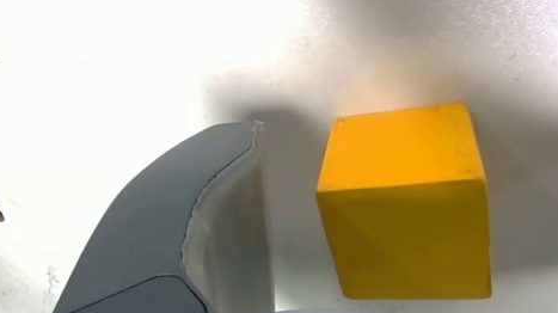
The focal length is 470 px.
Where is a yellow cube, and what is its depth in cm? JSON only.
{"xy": [402, 180], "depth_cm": 11.3}
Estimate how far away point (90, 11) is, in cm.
15.1
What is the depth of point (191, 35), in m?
0.147
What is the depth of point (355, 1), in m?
0.129
